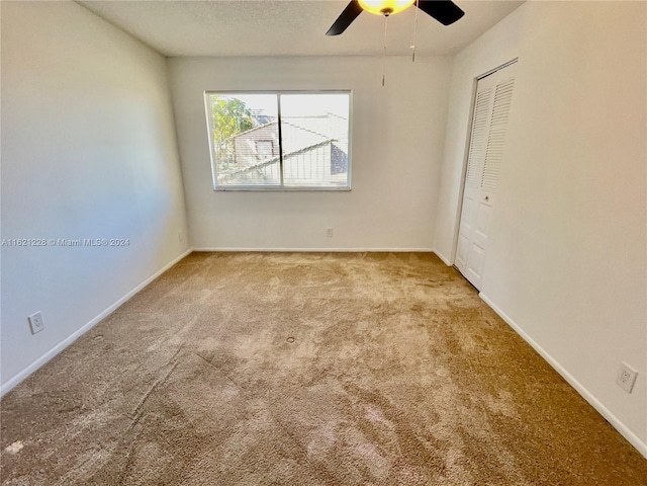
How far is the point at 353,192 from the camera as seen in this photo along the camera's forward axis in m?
3.87

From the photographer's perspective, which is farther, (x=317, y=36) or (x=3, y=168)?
(x=317, y=36)

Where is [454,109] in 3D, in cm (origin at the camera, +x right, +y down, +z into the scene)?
(153, -156, 344)

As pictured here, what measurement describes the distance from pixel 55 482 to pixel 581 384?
263 cm

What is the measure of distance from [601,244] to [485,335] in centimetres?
99

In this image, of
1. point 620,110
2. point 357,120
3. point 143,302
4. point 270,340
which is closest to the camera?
point 620,110

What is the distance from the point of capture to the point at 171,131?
356 cm

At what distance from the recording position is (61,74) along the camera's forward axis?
6.70ft

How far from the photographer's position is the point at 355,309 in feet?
8.54

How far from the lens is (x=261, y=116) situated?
366 cm

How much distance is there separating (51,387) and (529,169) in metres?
3.42

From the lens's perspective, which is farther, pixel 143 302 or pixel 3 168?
pixel 143 302

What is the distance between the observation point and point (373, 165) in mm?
3768

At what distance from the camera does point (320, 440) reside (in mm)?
1400

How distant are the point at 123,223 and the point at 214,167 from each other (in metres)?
1.44

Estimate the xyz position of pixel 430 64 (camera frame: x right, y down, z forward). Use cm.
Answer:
(125, -210, 346)

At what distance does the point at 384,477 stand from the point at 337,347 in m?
0.90

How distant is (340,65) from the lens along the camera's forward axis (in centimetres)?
347

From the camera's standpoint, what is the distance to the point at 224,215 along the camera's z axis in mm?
3979

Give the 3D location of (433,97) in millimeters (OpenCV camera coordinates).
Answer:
(1328, -1756, 3555)

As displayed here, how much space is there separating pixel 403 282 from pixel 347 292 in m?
0.65

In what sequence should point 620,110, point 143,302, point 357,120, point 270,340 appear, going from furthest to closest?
point 357,120 > point 143,302 > point 270,340 > point 620,110

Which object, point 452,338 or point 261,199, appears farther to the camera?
point 261,199
